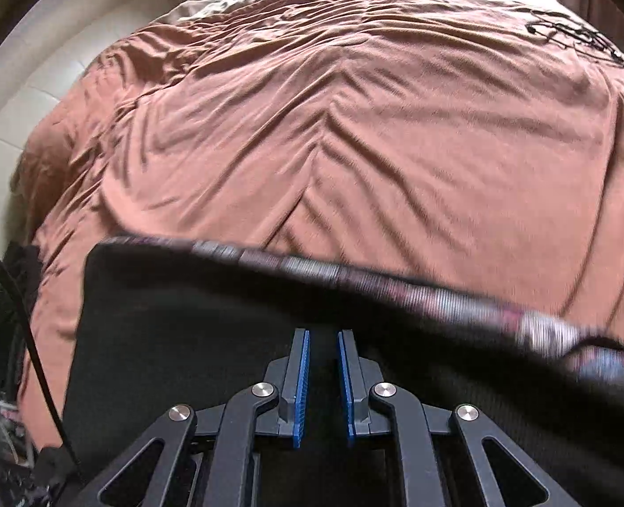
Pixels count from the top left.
1. What's the z-distance of pixel <489, 270> from the camera in inches? Digits only.
4.1
2. What's the z-distance of pixel <177, 425> from the camera in inches? Digits only.
2.4
3. What's the z-distance of pixel <343, 316> from the camera in inches? Digits only.
4.5
4. What's the z-distance of pixel <436, 278> from the camera in inches? Digits only.
4.3
5. What's the z-distance of pixel <450, 124> from the camera in inches? Digits only.
5.6
6. What's the z-distance of pixel <462, 68> from the camera in inches? Digits only.
6.2
